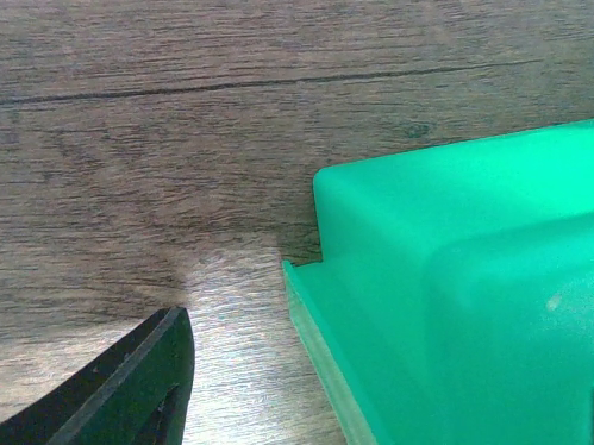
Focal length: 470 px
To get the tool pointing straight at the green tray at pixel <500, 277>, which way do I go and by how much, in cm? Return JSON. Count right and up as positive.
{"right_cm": 1.9, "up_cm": 3.9}
